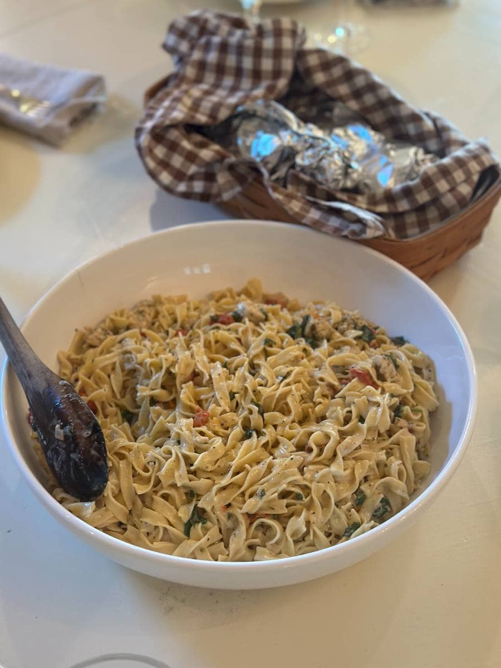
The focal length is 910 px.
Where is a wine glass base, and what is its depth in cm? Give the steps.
Position in the image: (343, 39)
Endpoints: (312, 41), (369, 37)
Size in pixels = √((369 - 312)² + (41 - 37)²) = 57 px
Physical size ≈ 7.4 cm
Distance = focal length · physical size / size in pixels = 910 · 7.4 / 57 = 118.1 cm
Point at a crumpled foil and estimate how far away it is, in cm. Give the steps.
Position in the image: (320, 146)
Endpoints: (214, 128), (435, 160)
Size in pixels = √((435 - 214)² + (160 - 128)²) = 223 px
Physical size ≈ 21.3 cm
Distance = focal length · physical size / size in pixels = 910 · 21.3 / 223 = 86.9 cm
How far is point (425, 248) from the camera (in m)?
0.802
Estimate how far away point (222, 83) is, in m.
0.960
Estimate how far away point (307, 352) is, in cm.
76.6
